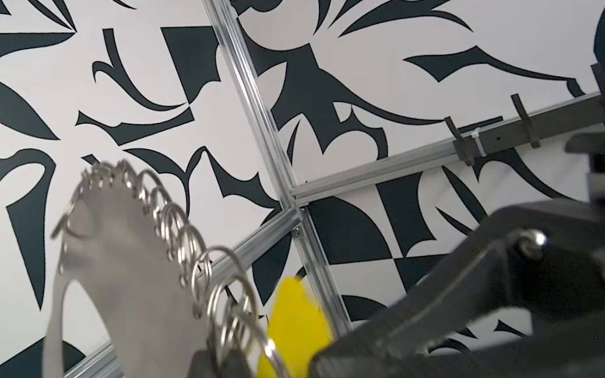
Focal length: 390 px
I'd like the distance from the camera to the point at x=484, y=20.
About 58.6 centimetres from the camera.

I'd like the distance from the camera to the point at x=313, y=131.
About 75.3 centimetres from the camera.

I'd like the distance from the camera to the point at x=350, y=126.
About 71.8 centimetres from the camera.

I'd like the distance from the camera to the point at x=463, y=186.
About 66.7 centimetres from the camera.

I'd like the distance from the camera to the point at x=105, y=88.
About 50.9 centimetres from the camera.

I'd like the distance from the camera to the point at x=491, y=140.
About 59.9 centimetres from the camera.

